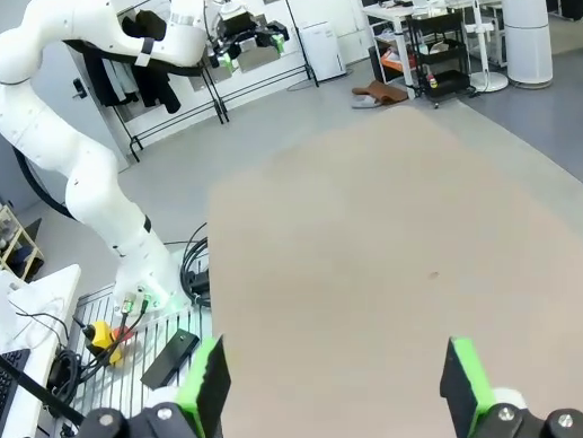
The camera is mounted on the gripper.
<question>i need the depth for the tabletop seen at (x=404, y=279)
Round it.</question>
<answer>From the lens, the tabletop seen at (x=404, y=279) is about 58 centimetres away.</answer>
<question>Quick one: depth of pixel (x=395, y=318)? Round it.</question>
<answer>Pixel (x=395, y=318) is at a depth of 53 centimetres.</answer>
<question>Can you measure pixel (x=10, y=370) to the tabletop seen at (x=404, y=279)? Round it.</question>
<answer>A string stretched from pixel (x=10, y=370) to the tabletop seen at (x=404, y=279) would measure 62 centimetres.</answer>
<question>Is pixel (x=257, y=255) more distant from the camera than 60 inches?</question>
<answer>no</answer>
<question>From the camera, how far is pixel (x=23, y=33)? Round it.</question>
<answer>Along the camera's viewing axis, pixel (x=23, y=33) is 58 centimetres out.</answer>
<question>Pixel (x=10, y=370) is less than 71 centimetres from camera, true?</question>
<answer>yes</answer>
